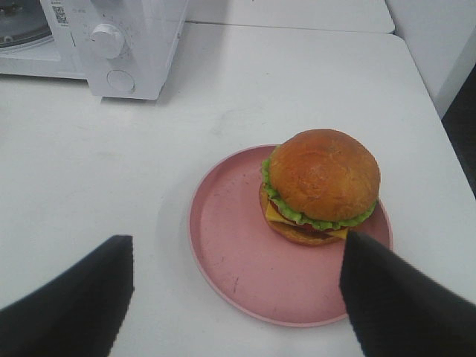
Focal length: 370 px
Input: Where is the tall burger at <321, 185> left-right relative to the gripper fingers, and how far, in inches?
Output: 3.1in to the right
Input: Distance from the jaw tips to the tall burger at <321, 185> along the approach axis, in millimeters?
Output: 198mm
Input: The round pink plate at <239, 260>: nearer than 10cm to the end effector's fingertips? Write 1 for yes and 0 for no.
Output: 0
